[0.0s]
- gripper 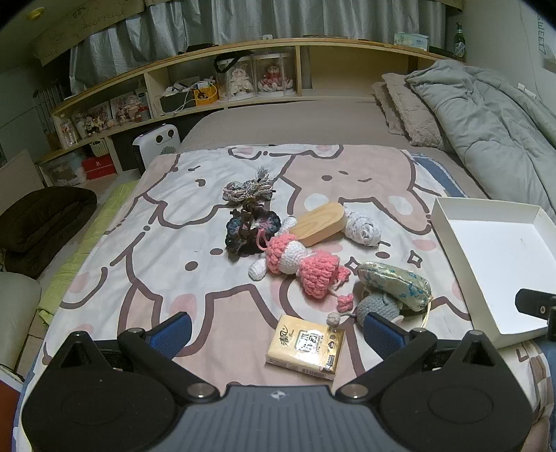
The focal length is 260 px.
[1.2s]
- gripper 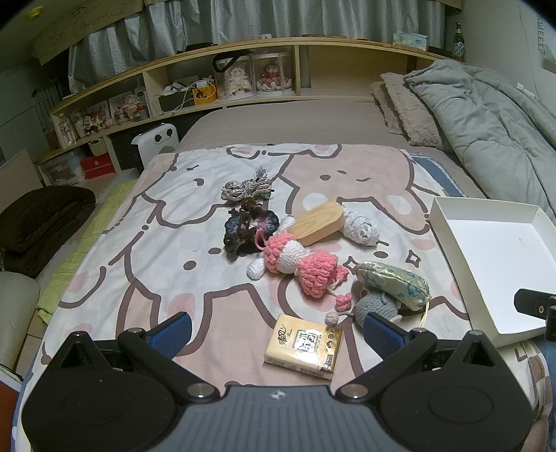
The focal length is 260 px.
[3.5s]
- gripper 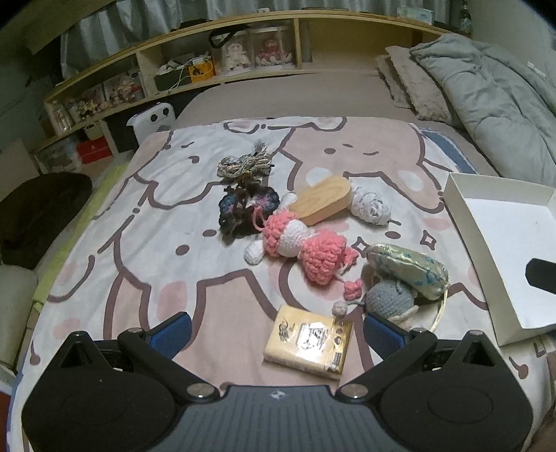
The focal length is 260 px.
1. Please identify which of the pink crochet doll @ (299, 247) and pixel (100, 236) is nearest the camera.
the pink crochet doll @ (299, 247)
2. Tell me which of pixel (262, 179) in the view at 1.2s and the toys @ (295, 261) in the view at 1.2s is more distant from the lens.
pixel (262, 179) in the view at 1.2s
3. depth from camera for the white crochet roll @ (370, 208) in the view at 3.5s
33.8 cm
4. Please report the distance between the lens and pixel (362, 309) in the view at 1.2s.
26.8 cm
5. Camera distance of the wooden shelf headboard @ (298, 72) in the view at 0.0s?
99.9 cm
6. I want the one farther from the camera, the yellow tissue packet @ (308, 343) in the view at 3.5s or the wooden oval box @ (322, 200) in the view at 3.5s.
the wooden oval box
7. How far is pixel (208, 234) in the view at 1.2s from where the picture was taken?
42.3 cm
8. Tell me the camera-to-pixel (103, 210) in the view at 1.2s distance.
75.7 cm
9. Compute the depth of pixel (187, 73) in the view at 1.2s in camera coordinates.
118.5 cm
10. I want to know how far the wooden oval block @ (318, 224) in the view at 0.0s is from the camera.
38.7 cm
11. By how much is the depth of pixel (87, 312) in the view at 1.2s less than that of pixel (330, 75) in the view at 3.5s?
65.7 cm
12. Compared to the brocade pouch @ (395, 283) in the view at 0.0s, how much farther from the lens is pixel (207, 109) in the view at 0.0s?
86.5 cm
